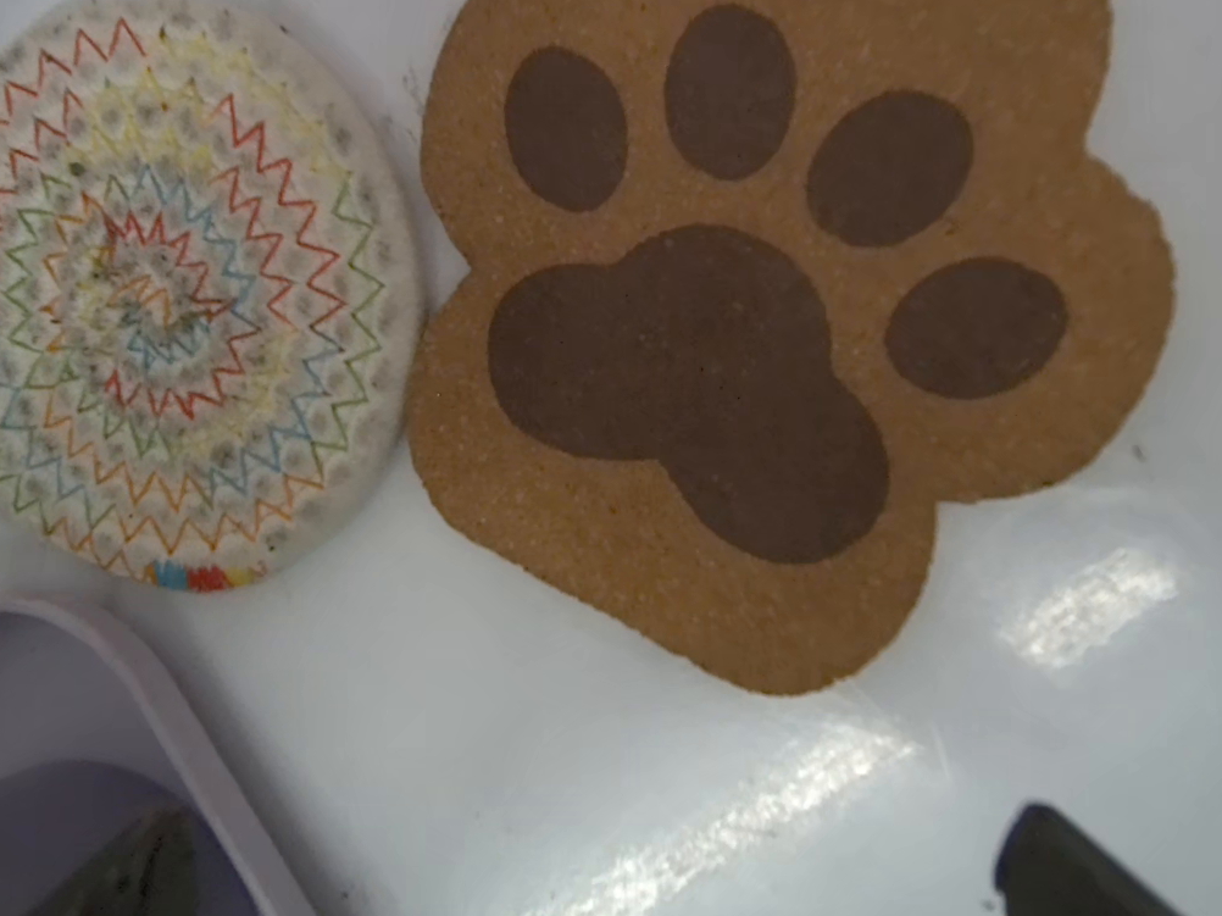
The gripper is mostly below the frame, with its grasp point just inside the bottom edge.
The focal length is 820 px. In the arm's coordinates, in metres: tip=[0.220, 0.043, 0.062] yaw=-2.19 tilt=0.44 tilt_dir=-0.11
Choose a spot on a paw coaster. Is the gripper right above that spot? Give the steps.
Paw coaster: at (811, 306)
Where the gripper would land: (648, 659)
Gap right in the image ~ 0.027 m
Gap up in the image ~ 0.059 m
Image right, in the arm's axes = (cos(yaw), sin(yaw)) = (cos(-2.19), sin(-2.19)) = (-0.580, -0.814)
Image up, in the arm's axes = (-sin(yaw), cos(yaw)) = (0.814, -0.580)
Move = gap right * image right + gap up * image up = 0.027 * (-0.580, -0.814) + 0.059 * (0.814, -0.580) = (0.032, -0.056) m
Target = tip + move = (0.220, 0.043) + (0.032, -0.056) = (0.252, -0.013) m
Length of the move = sqrt(0.032**2 + (-0.056)**2) = 0.064 m
Lined up (within 0.02 m)? 0.064 >= 0.02, so no
